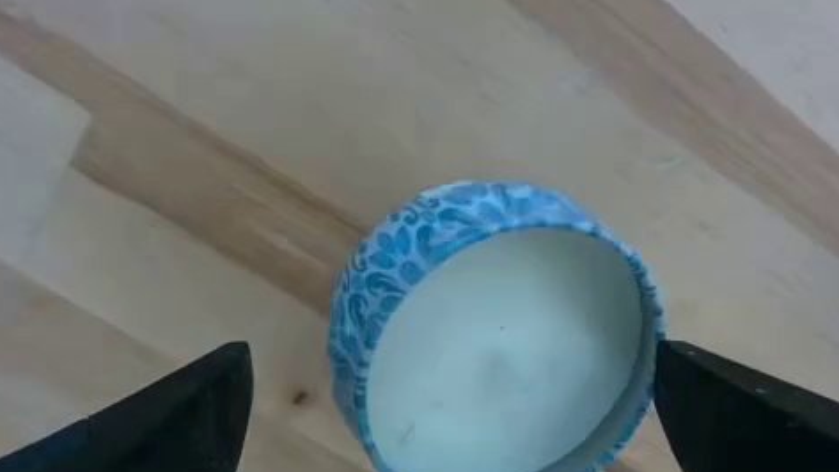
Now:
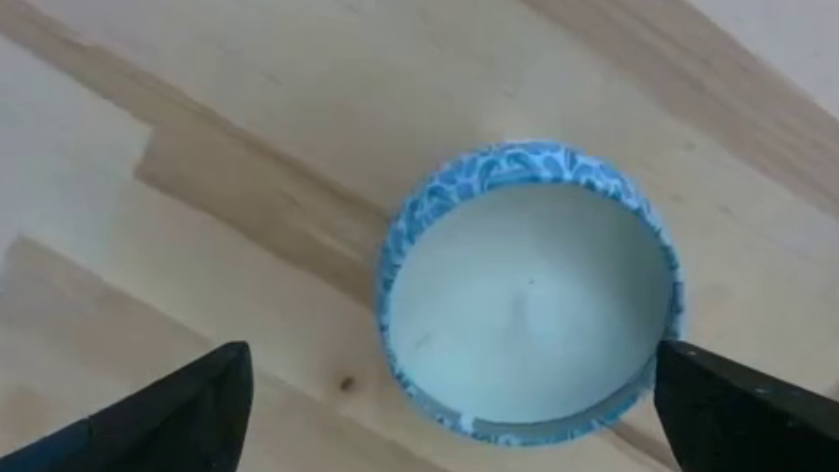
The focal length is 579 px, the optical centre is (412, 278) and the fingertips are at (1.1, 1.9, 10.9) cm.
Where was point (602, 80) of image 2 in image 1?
[586, 88]
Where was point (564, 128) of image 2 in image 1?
[546, 141]
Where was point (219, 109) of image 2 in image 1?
[165, 94]
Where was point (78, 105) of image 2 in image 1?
[9, 86]
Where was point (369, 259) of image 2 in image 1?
[327, 264]
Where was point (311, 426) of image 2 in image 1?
[262, 443]
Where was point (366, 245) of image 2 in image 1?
[323, 248]
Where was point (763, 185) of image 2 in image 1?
[742, 201]
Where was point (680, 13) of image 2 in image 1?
[666, 19]
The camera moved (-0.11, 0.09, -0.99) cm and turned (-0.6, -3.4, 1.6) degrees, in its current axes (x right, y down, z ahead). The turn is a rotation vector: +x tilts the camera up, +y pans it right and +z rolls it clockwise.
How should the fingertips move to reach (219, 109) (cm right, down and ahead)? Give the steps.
In image 1: (165, 94)
Lens distortion: small
Without the rotation = (165, 94) rotated by (0.6, 3.4, -1.6) degrees = (199, 98)
Disparity in x = 199 - 219 = -20 px
Pixels from centre = 199 - 412 = -213 px
Depth = (focal length × move right - pixels from centre × move ahead) / disparity = (579 × (-0.11) - (-213) × (-0.99)) / (-20) = (-63.69 - 210.87) / (-20) = -274.56 / (-20) = 13.7 cm
Right of the camera = (x - centre x) × depth / focal length = (219 - 412) × 13.7 / 579 = -4.6 cm
Down from the camera = (y - centre y) × depth / focal length = (109 - 278) × 13.7 / 579 = -4.0 cm
Offset = (right, down, depth) - fingertips = (-4.6, -4.0, 13.7) - (1.1, 1.9, 10.9) = (-5.7, -5.9, 2.8) cm
Between the fingers? no
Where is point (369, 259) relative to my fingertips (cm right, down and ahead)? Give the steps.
In image 1: (327, 264)
Lens distortion: small
Without the rotation = (327, 264) rotated by (0.6, 3.4, -1.6) degrees = (361, 260)
Disparity in x = 361 - 369 = -8 px, too small to triangulate
Depth ≈ 14.9 cm
Right of the camera = (x - centre x) × depth / focal length = (369 - 412) × 14.9 / 579 = -1.1 cm
Down from the camera = (y - centre y) × depth / focal length = (259 - 278) × 14.9 / 579 = -0.5 cm
Offset = (right, down, depth) - fingertips = (-1.1, -0.5, 14.9) - (1.1, 1.9, 10.9) = (-2.2, -2.4, 4.0) cm
Between the fingers? no
